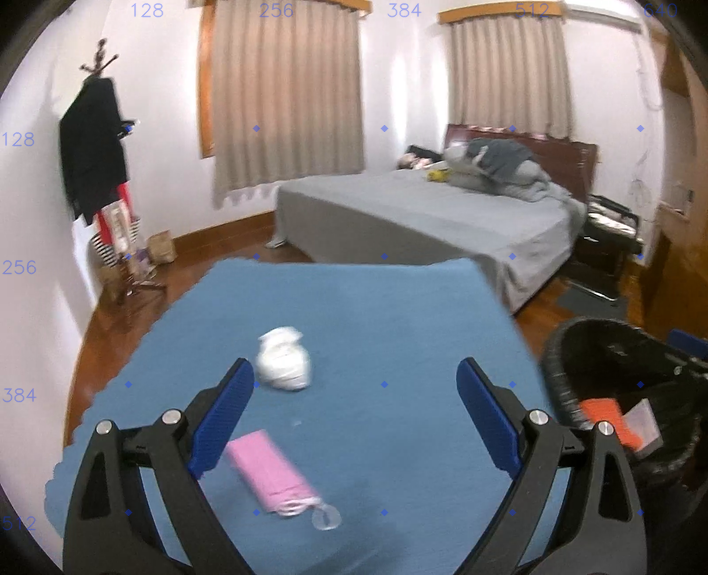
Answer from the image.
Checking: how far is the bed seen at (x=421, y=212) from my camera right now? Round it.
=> About 107 cm.
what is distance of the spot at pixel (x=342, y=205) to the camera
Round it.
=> About 132 cm.
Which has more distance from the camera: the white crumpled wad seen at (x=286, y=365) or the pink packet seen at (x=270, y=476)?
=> The white crumpled wad.
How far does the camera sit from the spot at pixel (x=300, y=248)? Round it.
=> About 189 cm.
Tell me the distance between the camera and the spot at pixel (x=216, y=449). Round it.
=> About 7 cm.
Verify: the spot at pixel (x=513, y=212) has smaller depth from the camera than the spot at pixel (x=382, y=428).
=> Nope.
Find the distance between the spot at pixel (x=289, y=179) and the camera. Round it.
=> About 236 cm.
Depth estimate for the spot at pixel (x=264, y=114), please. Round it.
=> About 193 cm.
